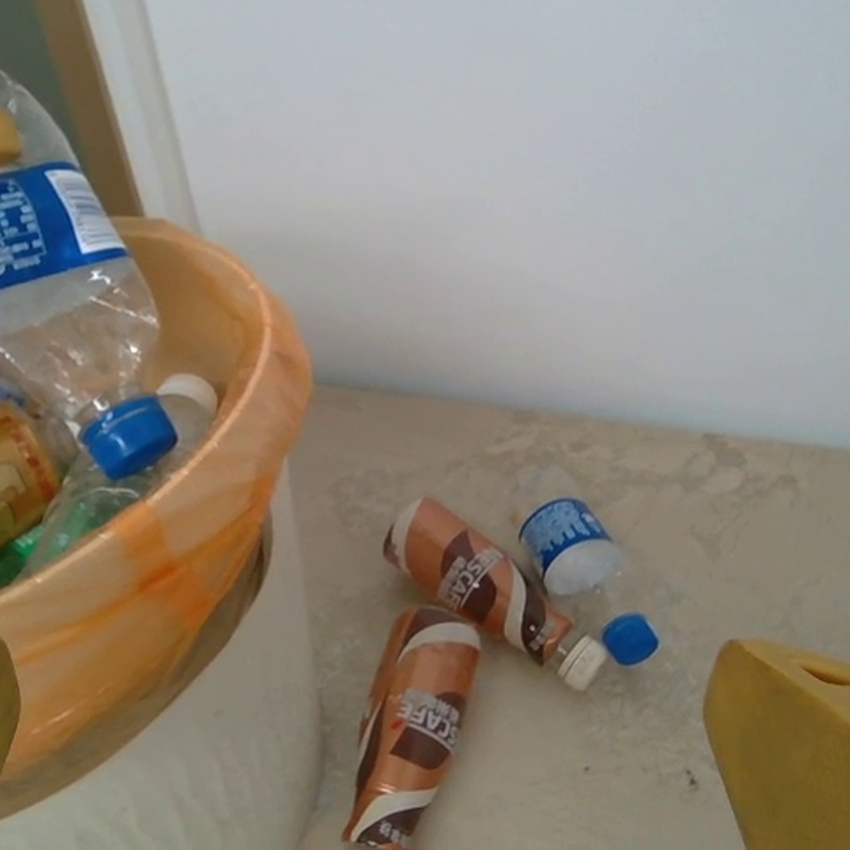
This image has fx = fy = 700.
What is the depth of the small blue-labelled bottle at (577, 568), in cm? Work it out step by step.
Real span ≈ 5.7 cm
Edges: (547, 592), (613, 542)
Span in pixels = √((613 - 547)² + (592 - 542)²) = 83 px
Depth = focal length · real span / span in pixels = 700 · 5.7 / 83 = 48.1 cm
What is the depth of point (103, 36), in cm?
62.3
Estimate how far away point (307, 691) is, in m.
0.359
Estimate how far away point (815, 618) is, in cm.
47.3
